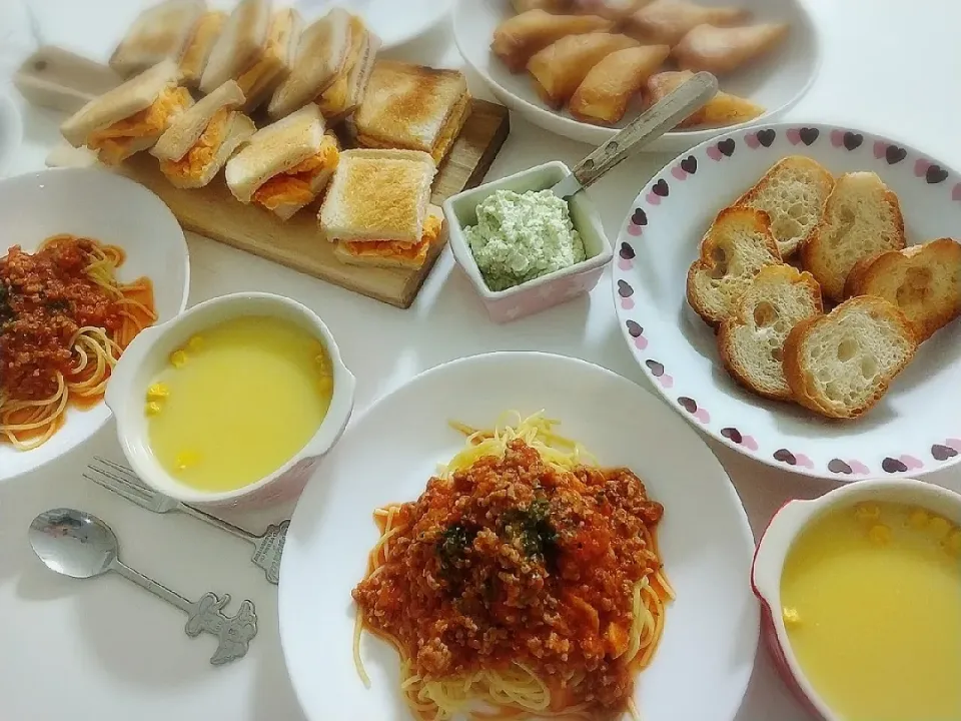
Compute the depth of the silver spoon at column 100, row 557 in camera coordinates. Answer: around 58.5 centimeters
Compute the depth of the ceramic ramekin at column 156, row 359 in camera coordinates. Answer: around 59.8 centimeters
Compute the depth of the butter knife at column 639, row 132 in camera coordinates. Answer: around 62.6 centimeters
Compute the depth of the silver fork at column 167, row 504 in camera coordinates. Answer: around 59.4 centimeters
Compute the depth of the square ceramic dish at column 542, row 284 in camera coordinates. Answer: around 59.8 centimeters
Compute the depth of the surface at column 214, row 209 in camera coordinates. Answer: around 69.8 centimeters
